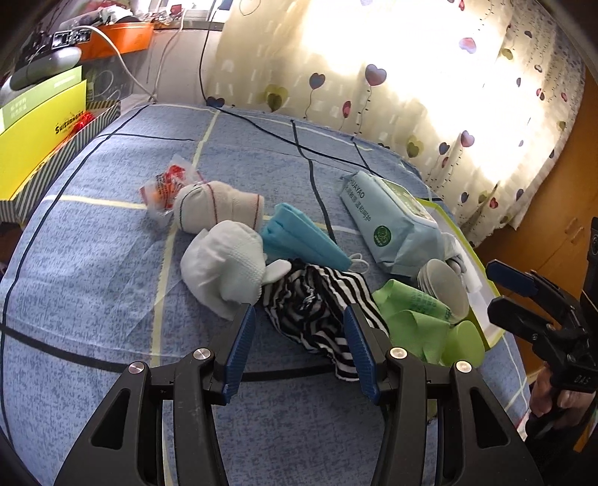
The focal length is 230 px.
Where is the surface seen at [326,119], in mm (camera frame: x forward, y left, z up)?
(528, -76, 344)

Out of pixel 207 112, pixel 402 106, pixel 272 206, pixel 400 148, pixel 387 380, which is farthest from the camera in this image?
pixel 400 148

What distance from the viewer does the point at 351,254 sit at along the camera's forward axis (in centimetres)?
25.7

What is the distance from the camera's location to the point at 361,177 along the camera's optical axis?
289mm

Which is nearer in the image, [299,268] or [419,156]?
[299,268]

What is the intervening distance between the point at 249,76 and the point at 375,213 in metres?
0.424

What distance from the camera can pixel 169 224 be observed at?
19.2cm

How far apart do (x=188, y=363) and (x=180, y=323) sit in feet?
0.284

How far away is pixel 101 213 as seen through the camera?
0.540 feet

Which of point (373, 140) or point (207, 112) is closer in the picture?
point (207, 112)

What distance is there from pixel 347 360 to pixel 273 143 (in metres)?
0.370

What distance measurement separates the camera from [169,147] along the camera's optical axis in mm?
266

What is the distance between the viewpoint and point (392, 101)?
0.495 meters

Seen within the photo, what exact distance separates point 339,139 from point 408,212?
35.9cm

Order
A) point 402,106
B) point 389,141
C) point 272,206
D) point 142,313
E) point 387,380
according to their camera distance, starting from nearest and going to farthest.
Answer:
point 387,380 < point 142,313 < point 272,206 < point 402,106 < point 389,141

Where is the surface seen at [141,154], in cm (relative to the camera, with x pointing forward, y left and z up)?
(23.6, 21.0, 12.9)

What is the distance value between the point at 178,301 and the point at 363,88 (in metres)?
0.658

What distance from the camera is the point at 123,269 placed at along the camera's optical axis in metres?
0.147

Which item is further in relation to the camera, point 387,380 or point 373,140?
point 373,140

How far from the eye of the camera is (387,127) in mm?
553

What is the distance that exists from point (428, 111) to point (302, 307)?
72.5 cm

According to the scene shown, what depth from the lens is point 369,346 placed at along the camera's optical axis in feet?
0.272

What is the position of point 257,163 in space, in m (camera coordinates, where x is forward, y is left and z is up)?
(0.307, 0.056, 0.123)
